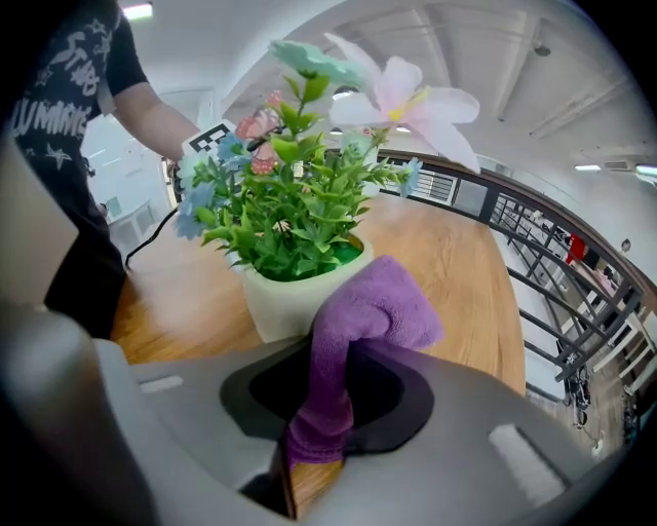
(1) What's the 3D distance the surface at (237, 277) to the surface at (461, 267)?
Solution: Around 0.386m, point to point.
(2) Need depth of the purple cloth from the camera.
Solution: Somewhere near 0.094m.
(3) Where along the depth axis is the surface at (401, 291), counting from the camera?
Solution: Estimated at 0.097m.
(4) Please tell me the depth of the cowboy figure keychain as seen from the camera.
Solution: I don't see a cowboy figure keychain.
